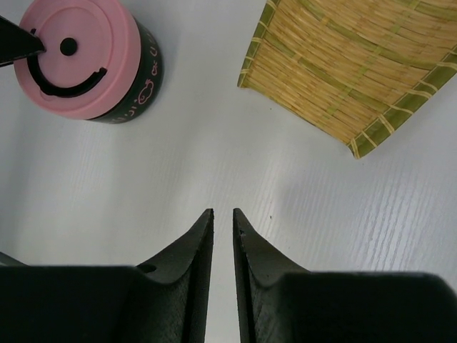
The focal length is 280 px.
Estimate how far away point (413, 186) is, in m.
0.240
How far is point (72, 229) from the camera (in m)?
0.347
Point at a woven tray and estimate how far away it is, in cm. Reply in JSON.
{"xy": [353, 66], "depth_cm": 23.9}
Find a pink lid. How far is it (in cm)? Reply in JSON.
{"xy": [102, 28], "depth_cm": 24.2}
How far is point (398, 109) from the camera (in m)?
0.216
